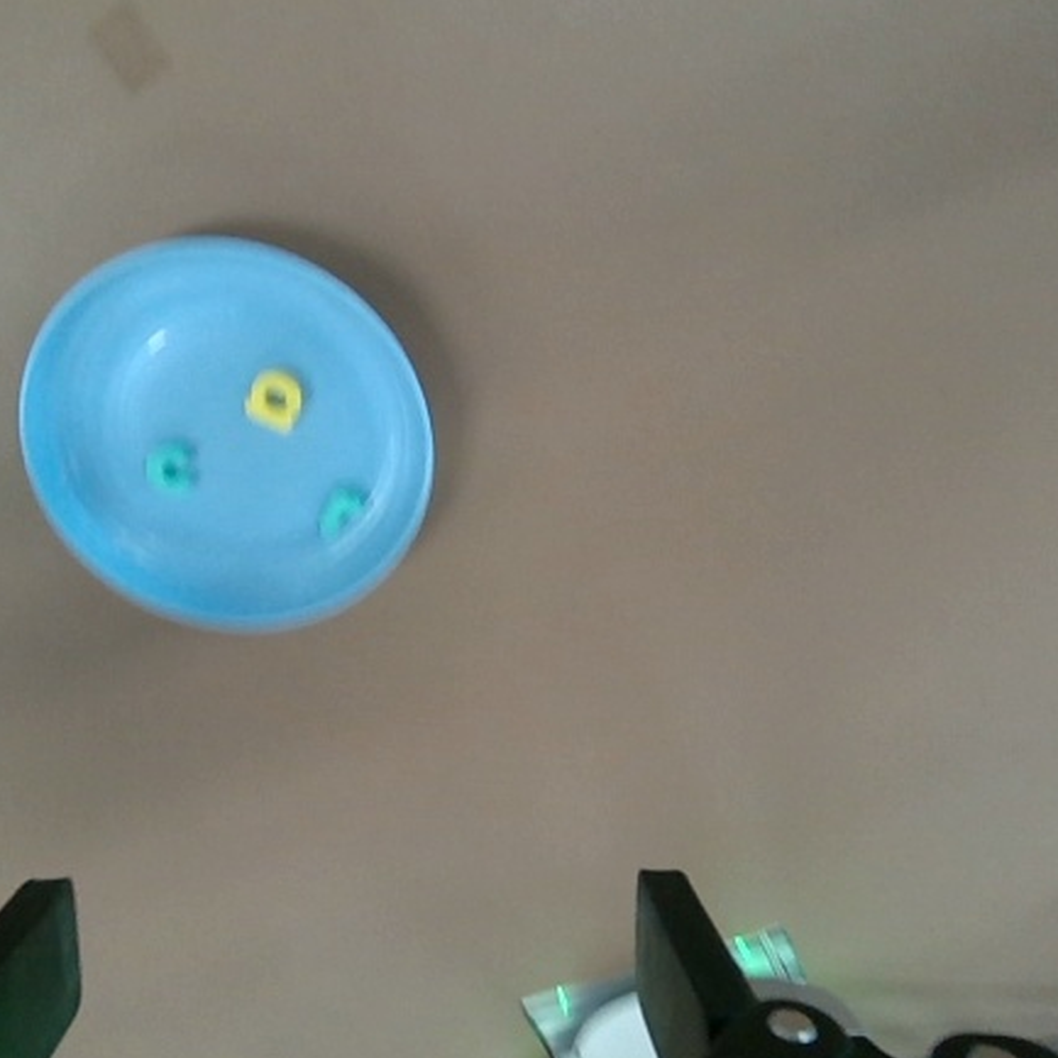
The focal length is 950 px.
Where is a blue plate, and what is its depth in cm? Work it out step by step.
Location: (228, 423)
Opposite edges: (20, 433), (431, 433)
Size in the image = 431 - 20 = 411 px
Real size ≈ 19.5 cm
Distance from the camera = focal length · real size / size in the image = 950 · 19.5 / 411 = 45.1 cm
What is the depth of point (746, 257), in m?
0.432
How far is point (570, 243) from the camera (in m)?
0.429
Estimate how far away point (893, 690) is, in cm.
54.5
